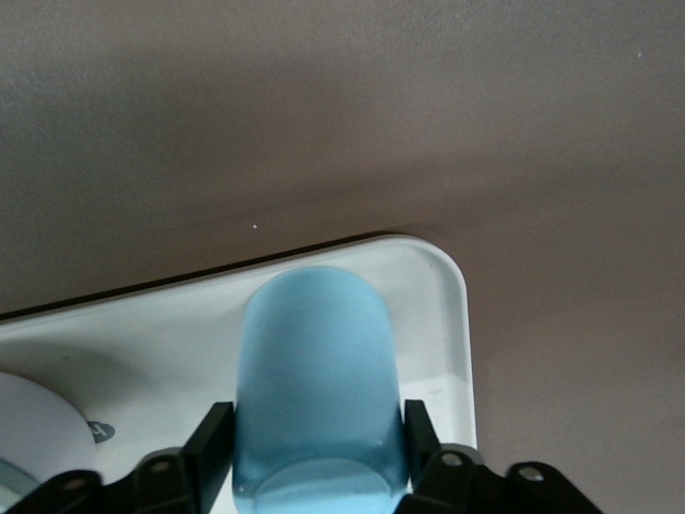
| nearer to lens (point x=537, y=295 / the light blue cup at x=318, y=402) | the light blue cup at x=318, y=402 |
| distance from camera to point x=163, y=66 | 0.146 m |
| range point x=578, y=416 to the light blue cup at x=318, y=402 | 0.200 m |
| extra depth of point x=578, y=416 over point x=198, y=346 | 0.053 m |
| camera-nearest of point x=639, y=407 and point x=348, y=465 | point x=348, y=465 |
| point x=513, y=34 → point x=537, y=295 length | 0.120 m |
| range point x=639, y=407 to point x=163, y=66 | 0.312 m |
